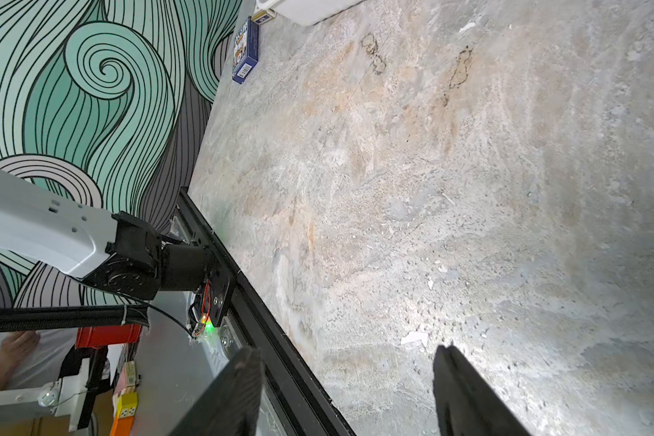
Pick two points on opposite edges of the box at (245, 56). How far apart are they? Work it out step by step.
Real span ~ 9.7 cm
Edge pixels: (245, 78), (247, 19)
Apparent span = sqrt((247 - 245)**2 + (78 - 19)**2) = 59 px
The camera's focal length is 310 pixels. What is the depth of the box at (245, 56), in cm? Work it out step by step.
Distance = focal length * real span / apparent span = 310 * 9.7 / 59 = 51.0 cm
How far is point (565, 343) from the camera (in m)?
0.14
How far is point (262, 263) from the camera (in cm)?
35.6
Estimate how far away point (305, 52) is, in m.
0.37
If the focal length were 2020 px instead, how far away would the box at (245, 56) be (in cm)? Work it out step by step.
Distance = focal length * real span / apparent span = 2020 * 9.7 / 59 = 332.1 cm
